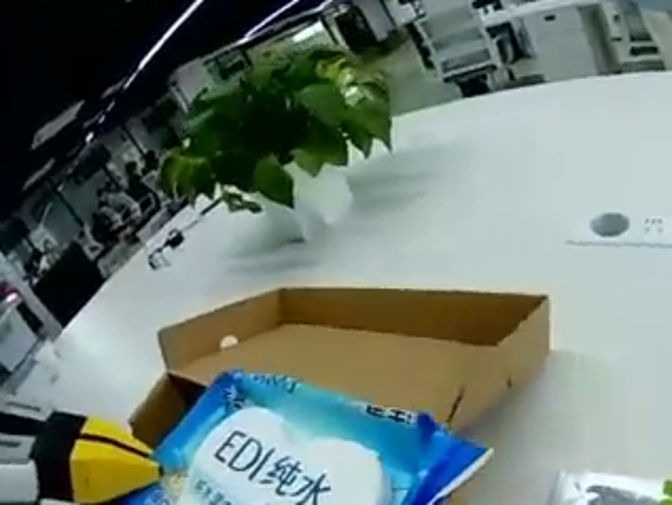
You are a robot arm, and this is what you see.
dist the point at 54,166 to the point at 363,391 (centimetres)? 679.2 centimetres
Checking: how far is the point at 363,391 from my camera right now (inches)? 10.7 inches
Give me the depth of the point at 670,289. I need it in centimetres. 27.8 centimetres
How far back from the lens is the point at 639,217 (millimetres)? 366 millimetres
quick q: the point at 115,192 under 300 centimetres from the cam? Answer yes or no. no
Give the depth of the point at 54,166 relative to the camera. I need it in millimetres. 5488 millimetres
